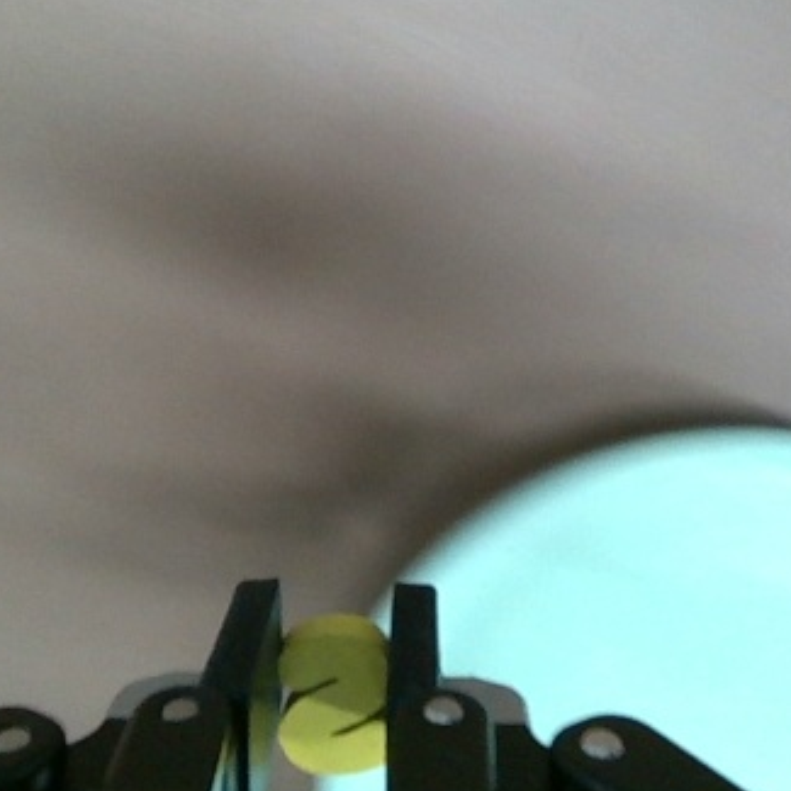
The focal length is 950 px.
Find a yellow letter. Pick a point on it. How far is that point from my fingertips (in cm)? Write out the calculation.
Where the fingertips would meet: at (340, 643), depth ≈ 16.4 cm
Yellow letter: at (334, 728), depth ≈ 14.3 cm
Ahead = object depth − fingertip depth = 14.3 − 16.4 = -2.1 cm
Right of the fingertips ≈ 0.0 cm
Down from the fingertips ≈ 0.5 cm
Distance = √(ahead² + right² + down²) = √((-2.1)² + 0.0² + 0.5²) = 2.2 cm
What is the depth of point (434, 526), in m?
0.248
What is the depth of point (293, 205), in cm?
22.6
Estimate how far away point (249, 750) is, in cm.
12.8
